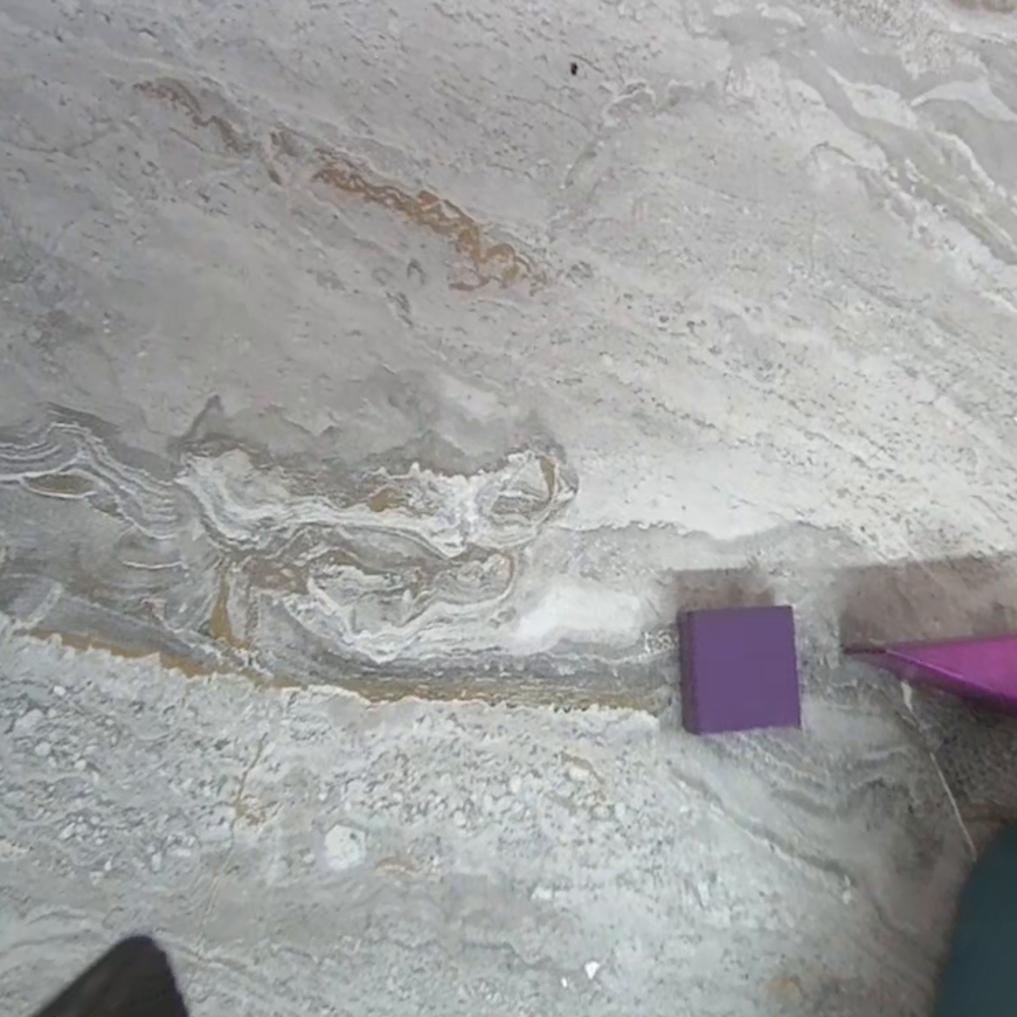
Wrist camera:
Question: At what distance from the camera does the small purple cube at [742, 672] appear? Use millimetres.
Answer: 240

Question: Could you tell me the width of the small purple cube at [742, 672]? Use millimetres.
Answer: 30

